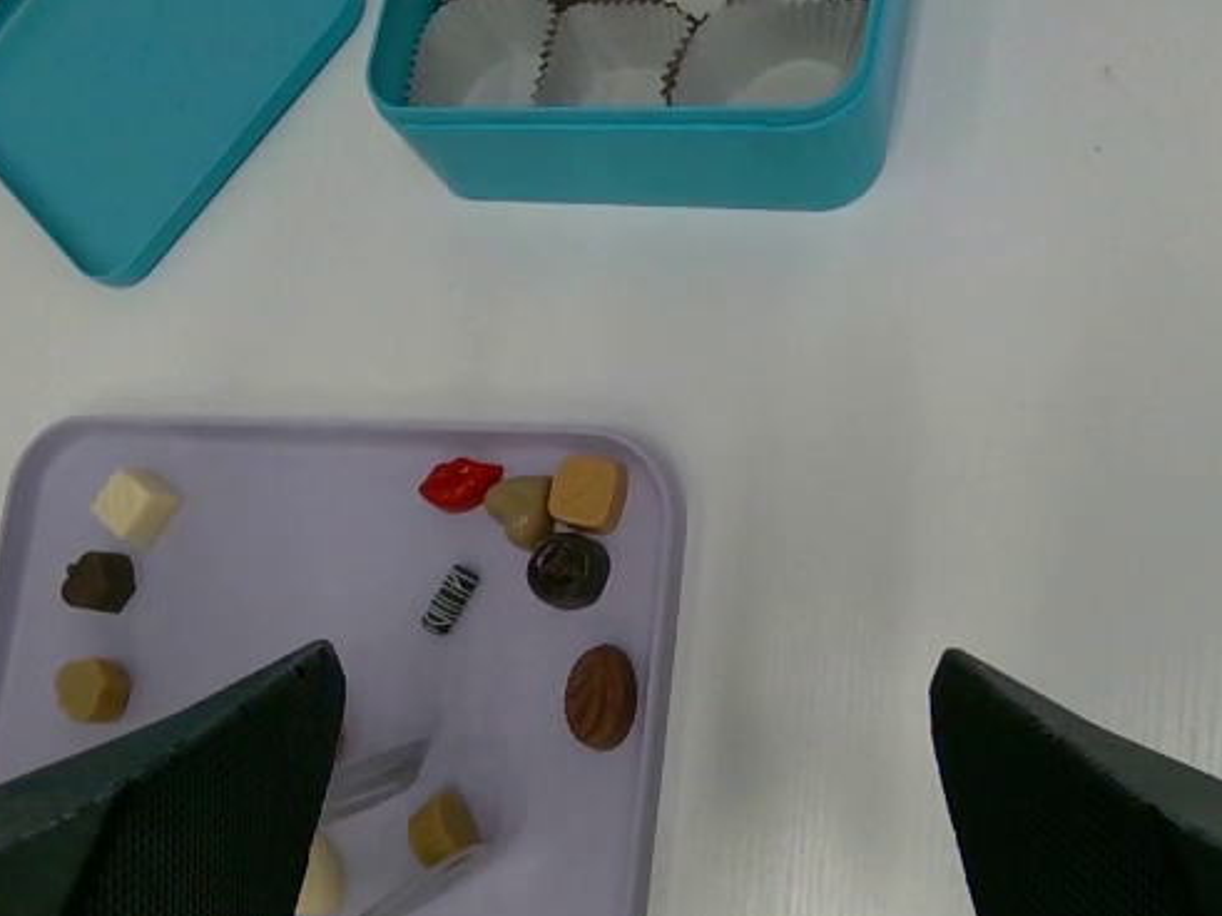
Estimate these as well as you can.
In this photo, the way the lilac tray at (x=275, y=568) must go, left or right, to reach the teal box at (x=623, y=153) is right.
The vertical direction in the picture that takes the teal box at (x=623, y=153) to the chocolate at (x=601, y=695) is down.
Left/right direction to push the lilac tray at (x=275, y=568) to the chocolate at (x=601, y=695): right.
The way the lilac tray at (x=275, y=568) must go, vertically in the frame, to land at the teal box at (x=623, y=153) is up.
